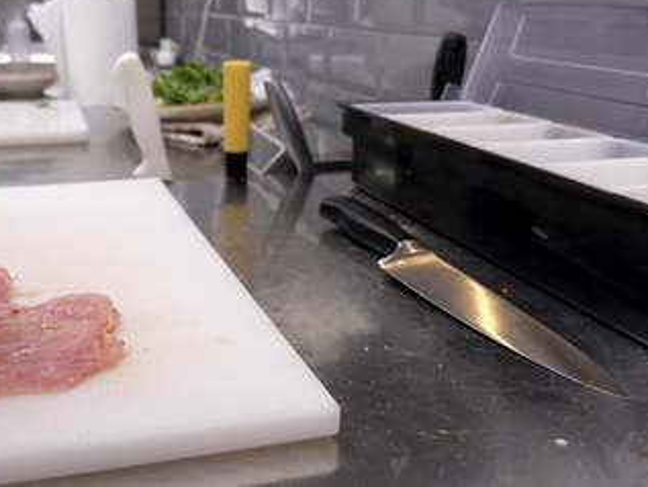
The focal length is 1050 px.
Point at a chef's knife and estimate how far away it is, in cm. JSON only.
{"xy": [465, 295], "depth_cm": 78.3}
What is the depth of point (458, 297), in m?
0.78
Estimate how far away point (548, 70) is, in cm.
102.5
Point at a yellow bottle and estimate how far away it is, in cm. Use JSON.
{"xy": [236, 117], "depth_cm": 114.2}
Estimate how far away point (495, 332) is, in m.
0.74
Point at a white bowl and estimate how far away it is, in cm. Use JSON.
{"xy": [11, 78], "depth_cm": 184.1}
